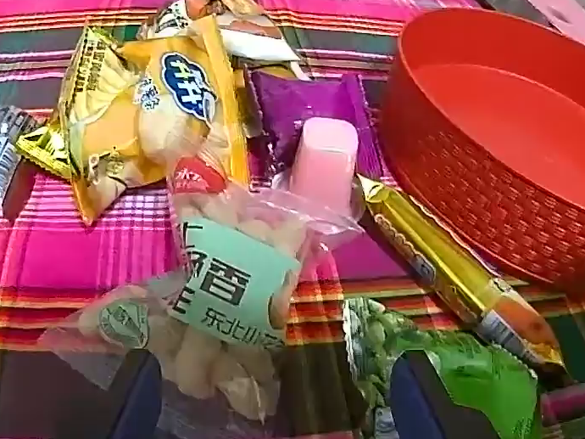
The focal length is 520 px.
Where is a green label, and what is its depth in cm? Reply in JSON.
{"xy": [229, 289], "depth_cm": 15.5}
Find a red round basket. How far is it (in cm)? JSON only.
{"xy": [520, 136], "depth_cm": 31.0}
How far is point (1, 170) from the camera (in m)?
0.22
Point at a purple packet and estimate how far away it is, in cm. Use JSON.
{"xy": [285, 102], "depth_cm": 25.0}
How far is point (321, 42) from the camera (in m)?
0.37
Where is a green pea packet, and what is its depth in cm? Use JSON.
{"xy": [483, 378], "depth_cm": 15.2}
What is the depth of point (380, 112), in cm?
29.4
